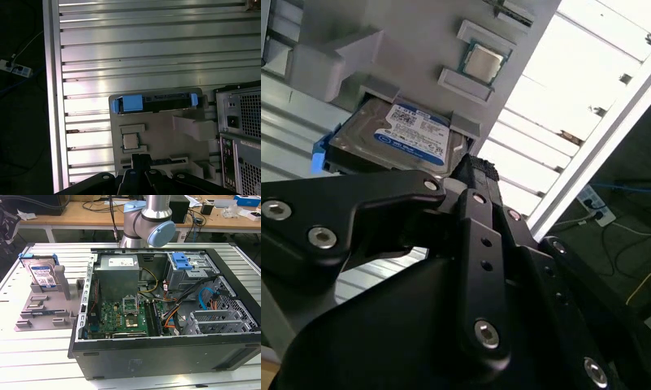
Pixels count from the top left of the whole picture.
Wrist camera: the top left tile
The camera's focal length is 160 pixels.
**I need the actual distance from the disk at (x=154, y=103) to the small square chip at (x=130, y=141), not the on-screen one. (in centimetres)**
approx. 16 centimetres

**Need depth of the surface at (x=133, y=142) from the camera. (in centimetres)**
approx. 36 centimetres

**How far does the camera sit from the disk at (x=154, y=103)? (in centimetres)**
approx. 22 centimetres

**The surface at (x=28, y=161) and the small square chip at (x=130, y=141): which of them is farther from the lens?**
the surface at (x=28, y=161)

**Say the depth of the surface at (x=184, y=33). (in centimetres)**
approx. 39 centimetres

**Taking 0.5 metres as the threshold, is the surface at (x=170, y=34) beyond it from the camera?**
no

